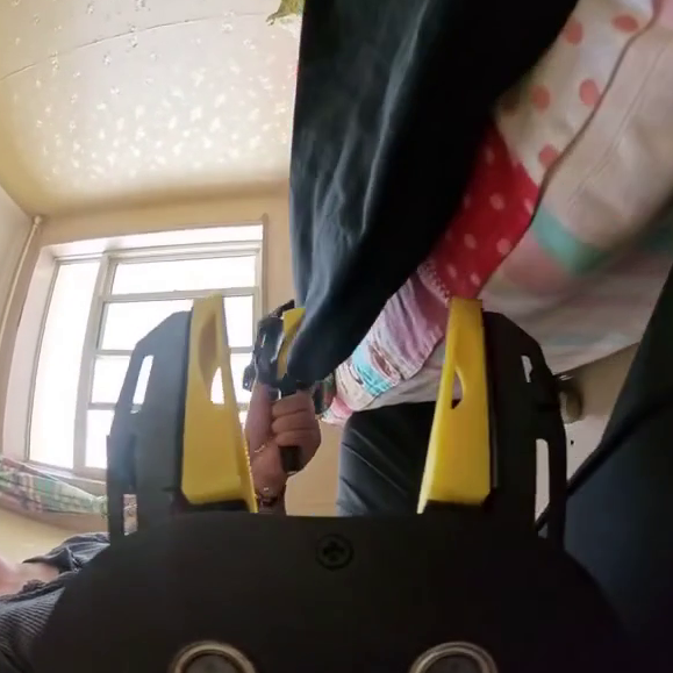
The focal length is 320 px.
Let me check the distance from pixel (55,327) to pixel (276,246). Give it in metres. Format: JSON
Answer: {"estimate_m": 1.78}
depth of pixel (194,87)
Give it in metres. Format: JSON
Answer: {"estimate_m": 1.21}
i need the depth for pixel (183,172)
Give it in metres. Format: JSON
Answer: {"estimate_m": 1.75}
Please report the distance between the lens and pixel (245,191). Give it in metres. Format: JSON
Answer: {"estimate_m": 2.00}
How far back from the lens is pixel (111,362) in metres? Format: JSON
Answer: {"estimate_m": 1.83}
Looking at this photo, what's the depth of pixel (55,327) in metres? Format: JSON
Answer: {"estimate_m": 1.89}
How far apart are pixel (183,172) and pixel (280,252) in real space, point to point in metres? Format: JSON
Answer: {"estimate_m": 0.83}
